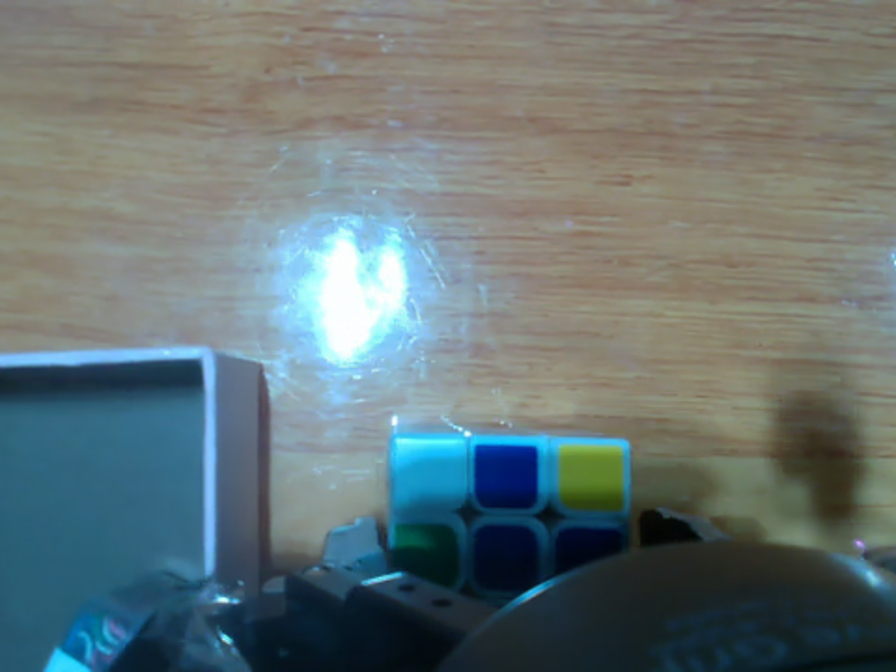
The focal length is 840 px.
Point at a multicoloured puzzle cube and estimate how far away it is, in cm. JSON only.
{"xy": [508, 503], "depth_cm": 19.5}
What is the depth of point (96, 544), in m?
0.250
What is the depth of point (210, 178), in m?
0.257
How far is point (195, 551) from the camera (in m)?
0.250
